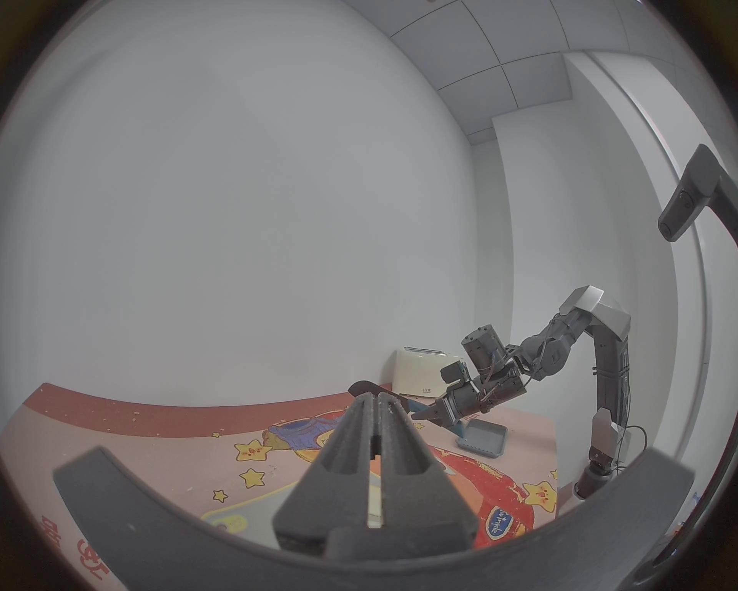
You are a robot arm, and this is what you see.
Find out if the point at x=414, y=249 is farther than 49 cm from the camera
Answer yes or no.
yes
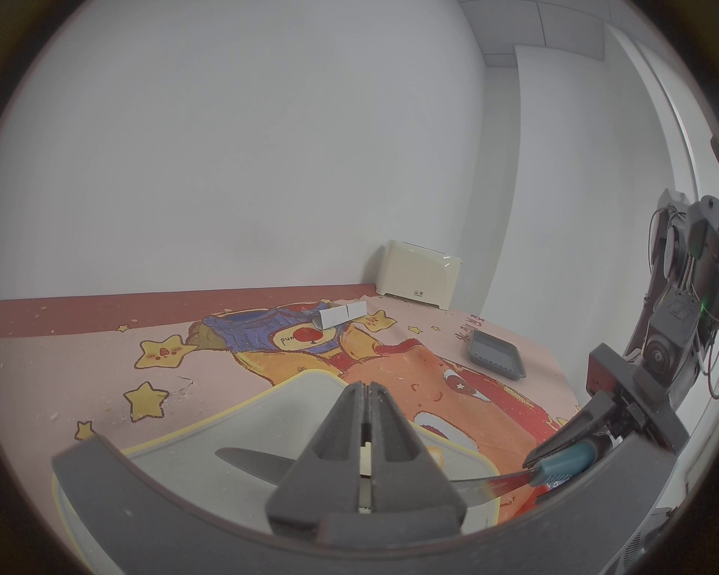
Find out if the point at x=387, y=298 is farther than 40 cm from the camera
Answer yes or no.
yes
